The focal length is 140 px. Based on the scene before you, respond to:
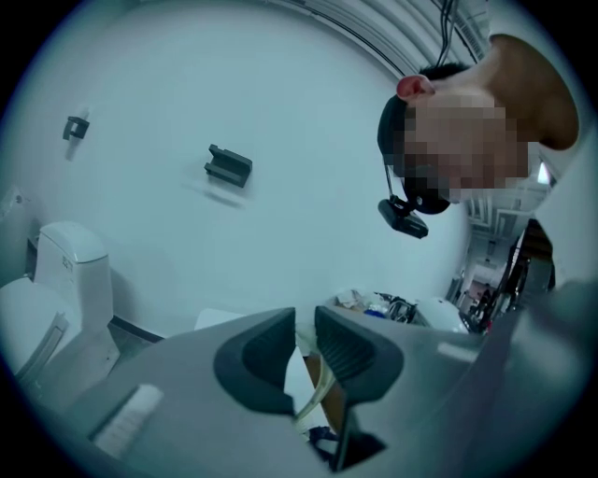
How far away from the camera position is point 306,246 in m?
0.695

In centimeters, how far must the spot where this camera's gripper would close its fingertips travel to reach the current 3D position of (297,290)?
65.9

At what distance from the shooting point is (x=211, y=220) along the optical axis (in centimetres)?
53.6

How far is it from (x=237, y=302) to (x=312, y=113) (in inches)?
40.20

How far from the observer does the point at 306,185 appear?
0.634 metres

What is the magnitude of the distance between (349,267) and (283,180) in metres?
0.606

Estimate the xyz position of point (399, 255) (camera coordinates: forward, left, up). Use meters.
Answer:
(0.950, -0.751, -0.128)

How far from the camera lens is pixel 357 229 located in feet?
2.535

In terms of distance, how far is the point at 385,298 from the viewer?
2.835ft

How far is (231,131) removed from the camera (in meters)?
0.482

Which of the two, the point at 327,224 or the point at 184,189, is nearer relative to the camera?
the point at 184,189

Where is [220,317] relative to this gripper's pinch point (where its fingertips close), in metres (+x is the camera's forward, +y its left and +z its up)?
(0.364, 0.328, -0.263)

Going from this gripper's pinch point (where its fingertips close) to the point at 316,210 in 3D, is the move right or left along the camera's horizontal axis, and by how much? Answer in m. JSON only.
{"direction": "right", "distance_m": 0.064}

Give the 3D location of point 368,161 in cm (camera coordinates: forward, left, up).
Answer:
(71.8, -39.2, 44.9)

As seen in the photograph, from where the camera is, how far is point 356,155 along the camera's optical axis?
2.250 ft

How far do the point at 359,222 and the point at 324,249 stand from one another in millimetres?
260

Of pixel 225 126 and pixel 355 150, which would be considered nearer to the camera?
pixel 225 126

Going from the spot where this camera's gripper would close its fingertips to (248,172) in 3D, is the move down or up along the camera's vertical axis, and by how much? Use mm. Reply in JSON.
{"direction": "up", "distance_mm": 330}

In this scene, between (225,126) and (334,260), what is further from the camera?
(334,260)

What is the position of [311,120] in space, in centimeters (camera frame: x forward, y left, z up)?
(57.5, -5.0, 58.3)

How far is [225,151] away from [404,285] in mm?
1539

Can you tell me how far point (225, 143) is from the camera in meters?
0.488

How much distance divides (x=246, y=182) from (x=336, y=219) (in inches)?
18.61

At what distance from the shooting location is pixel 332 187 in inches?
26.62

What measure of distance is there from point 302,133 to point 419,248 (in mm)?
1284
